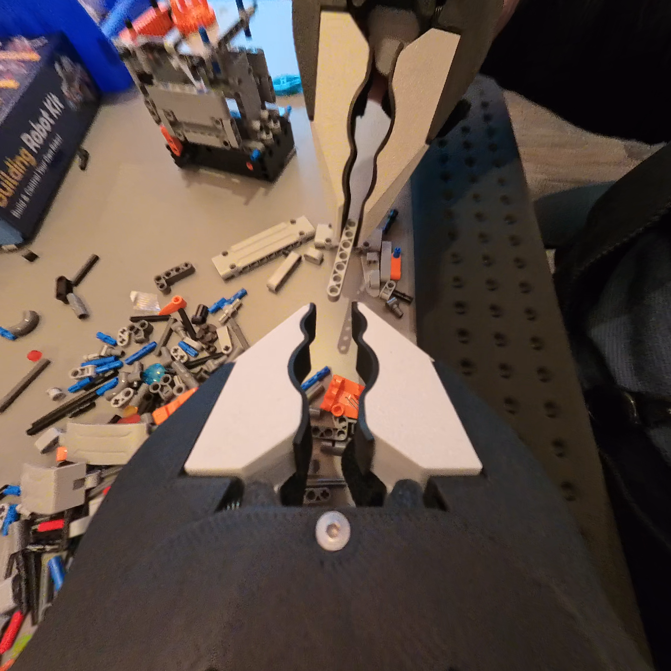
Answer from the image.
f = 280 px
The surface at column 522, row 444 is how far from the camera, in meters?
0.068 meters

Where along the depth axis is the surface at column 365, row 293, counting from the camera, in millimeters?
226 millimeters

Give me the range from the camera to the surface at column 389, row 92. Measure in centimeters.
13.7 centimeters

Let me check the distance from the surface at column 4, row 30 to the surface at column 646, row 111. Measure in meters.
0.609 meters

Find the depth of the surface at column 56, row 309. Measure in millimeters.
227 millimeters

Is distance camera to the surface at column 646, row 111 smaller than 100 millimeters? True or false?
False

